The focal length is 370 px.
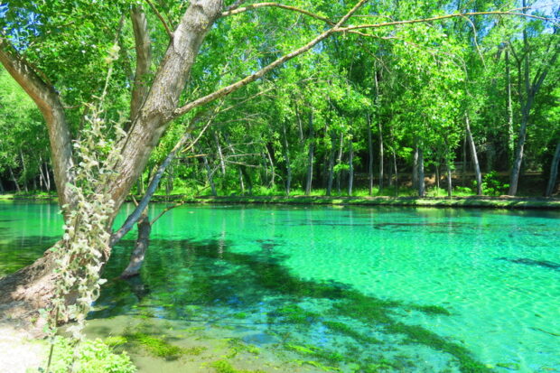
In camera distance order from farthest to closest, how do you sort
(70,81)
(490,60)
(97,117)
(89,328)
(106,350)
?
(490,60)
(70,81)
(89,328)
(106,350)
(97,117)

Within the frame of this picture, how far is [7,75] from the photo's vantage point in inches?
1511

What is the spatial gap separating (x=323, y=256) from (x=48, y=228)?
14736 millimetres

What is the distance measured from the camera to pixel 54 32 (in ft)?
17.9

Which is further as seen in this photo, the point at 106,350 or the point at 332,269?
the point at 332,269

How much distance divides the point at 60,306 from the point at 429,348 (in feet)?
15.4

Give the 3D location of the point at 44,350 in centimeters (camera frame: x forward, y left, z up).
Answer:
(421, 264, -185)

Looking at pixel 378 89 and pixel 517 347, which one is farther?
pixel 378 89

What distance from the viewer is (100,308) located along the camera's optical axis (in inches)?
259

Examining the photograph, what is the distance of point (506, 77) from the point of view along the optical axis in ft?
100

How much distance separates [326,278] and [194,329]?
4129 mm

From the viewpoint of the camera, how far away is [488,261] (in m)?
10.8

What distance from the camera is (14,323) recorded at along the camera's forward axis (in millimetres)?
4895

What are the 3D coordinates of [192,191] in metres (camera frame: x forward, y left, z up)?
(8.27, 1.92, -0.10)

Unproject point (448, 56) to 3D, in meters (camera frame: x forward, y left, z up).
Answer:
(5.71, -2.57, 1.99)

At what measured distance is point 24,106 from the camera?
36.7m

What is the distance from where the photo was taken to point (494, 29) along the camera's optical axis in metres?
24.3

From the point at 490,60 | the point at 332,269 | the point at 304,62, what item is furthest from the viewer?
the point at 490,60

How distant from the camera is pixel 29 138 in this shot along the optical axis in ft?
127

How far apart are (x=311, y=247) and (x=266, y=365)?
29.5ft

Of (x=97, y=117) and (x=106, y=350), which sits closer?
(x=97, y=117)

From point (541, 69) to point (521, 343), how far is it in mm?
28297

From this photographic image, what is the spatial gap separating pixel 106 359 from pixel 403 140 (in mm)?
36926
